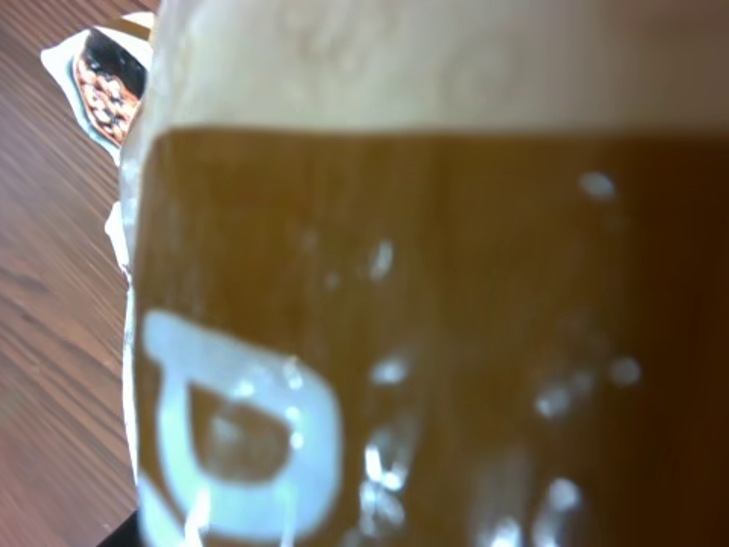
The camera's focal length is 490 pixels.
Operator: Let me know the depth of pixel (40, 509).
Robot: About 9.9 inches from the camera.
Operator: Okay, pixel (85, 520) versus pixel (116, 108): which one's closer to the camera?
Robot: The closer one is pixel (116, 108).
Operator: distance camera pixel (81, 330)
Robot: Its depth is about 8.5 inches.
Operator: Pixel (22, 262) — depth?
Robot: It's roughly 9.0 inches from the lens.
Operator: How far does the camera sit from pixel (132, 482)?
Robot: Somewhere near 8.4 inches.
